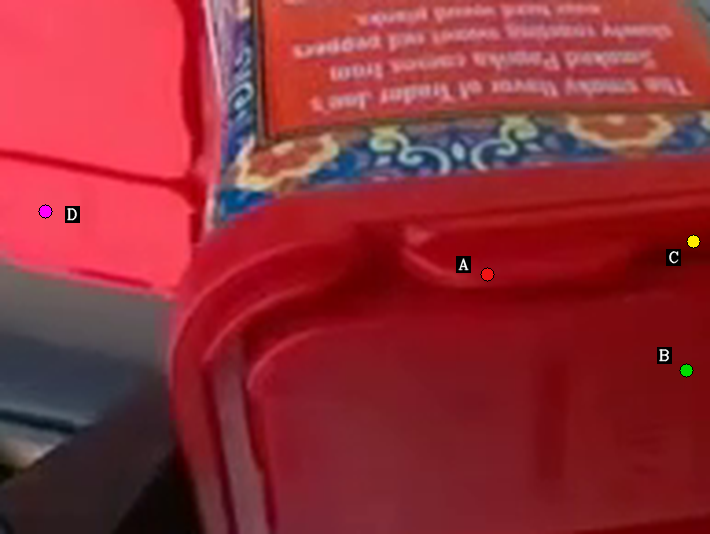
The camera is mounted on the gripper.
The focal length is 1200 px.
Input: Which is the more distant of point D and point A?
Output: Point D
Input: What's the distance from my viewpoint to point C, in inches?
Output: About 2.8 in
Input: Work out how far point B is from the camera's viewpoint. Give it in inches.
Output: About 2.9 in
